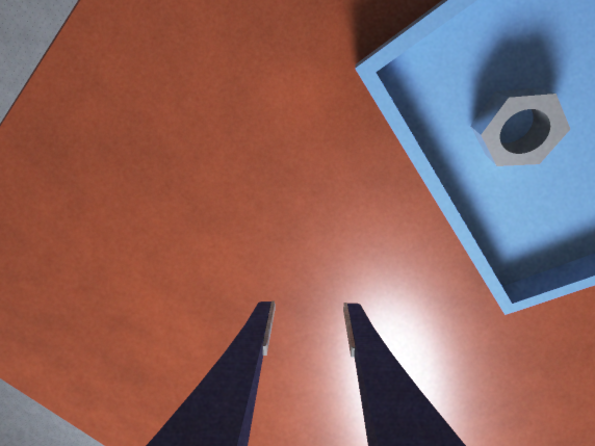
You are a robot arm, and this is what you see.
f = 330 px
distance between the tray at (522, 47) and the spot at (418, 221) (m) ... 0.10
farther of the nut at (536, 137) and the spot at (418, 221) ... spot at (418, 221)
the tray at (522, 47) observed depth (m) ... 0.15
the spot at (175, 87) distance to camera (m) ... 0.19
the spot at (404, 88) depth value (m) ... 0.16
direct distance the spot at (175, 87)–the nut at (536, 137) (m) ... 0.19
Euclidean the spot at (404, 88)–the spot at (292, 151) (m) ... 0.07
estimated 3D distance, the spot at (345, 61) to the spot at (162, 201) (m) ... 0.15
